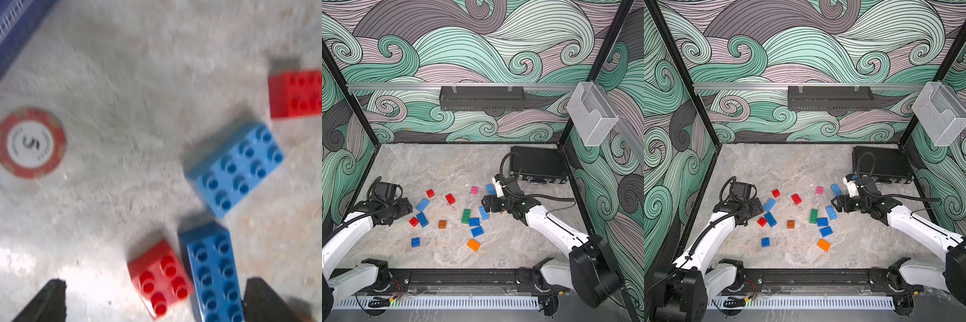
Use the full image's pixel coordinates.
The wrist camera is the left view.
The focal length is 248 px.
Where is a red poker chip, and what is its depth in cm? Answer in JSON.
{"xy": [30, 142], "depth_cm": 15.2}
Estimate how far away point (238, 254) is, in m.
0.19
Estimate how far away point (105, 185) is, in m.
0.17
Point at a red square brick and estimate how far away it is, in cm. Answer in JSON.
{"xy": [160, 278], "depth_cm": 15.7}
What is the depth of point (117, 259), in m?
0.17
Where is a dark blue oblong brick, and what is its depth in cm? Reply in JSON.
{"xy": [215, 277], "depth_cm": 16.9}
